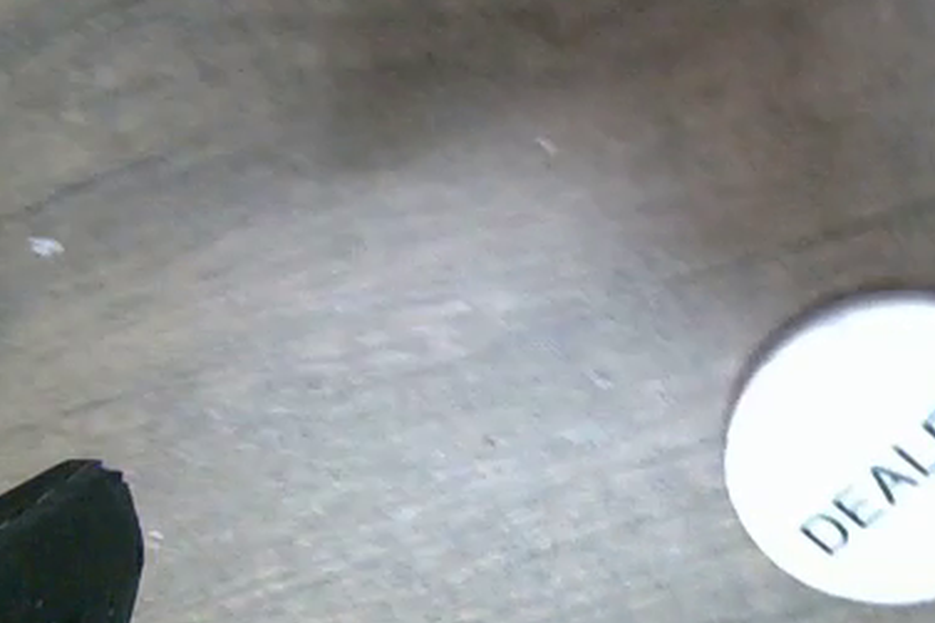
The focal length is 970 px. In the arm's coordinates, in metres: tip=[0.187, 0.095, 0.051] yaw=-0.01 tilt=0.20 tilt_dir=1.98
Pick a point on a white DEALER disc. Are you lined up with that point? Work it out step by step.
White DEALER disc: pixel (899, 425)
Spot straight below the gripper: (605, 342)
Gap right in the picture ≈ 0.040 m
Gap up in the picture ≈ -0.011 m
Picture right, in the arm's axes = (cos(yaw), sin(yaw)) = (cos(-0.01), sin(-0.01)) = (1.000, -0.010)
Picture up, in the arm's axes = (-sin(yaw), cos(yaw)) = (0.010, 1.000)
Move = gap right × picture right + gap up × picture up = 0.040 × (1.000, -0.010) + (-0.011) × (0.010, 1.000) = (0.040, -0.011) m
New position = tip + move = (0.187, 0.095) + (0.040, -0.011) = (0.227, 0.084) m
Length of the move = √(0.040² + (-0.011)²) = 0.041 m
Lined up (within 0.02 m)? 0.041 ≥ 0.02, so no
